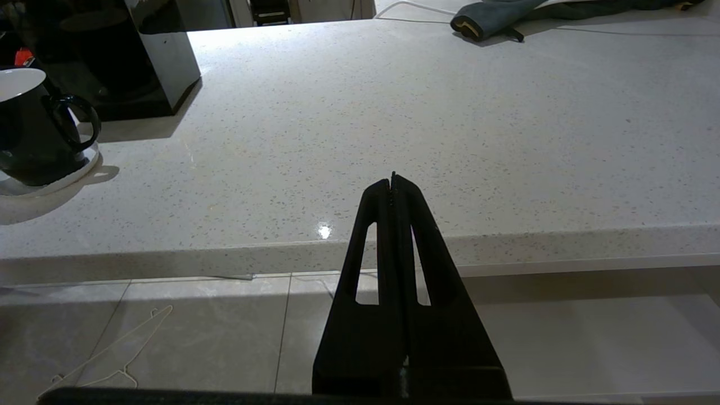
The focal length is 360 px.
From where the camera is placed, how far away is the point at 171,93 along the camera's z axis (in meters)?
0.451

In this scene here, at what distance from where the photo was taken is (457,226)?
28.2cm

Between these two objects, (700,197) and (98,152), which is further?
(98,152)

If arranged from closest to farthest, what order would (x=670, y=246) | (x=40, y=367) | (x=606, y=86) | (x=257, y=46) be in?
(x=670, y=246) → (x=606, y=86) → (x=257, y=46) → (x=40, y=367)

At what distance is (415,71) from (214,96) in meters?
0.272

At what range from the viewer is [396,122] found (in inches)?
15.62

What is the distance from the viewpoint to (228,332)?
1.076 metres

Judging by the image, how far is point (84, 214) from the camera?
0.329 m

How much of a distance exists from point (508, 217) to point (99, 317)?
1.309 m

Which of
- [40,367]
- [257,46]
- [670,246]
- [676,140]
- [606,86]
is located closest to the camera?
[670,246]

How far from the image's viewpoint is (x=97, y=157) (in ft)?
1.260

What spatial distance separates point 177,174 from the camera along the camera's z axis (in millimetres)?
362

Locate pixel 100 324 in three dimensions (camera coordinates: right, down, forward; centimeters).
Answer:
(-80.9, 38.4, 110.3)

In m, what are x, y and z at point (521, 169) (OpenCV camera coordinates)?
(0.142, -0.028, 0.323)

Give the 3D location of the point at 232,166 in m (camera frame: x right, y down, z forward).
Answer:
(-0.131, -0.035, 0.363)

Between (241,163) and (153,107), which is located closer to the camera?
(241,163)

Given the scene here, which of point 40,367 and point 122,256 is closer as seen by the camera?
point 122,256

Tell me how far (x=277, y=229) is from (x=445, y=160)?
0.166m

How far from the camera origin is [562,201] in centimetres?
29.4

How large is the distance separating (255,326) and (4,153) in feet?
2.827

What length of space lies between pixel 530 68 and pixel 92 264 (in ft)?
1.718

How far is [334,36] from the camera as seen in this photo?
0.607 metres

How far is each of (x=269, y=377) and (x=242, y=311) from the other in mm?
219
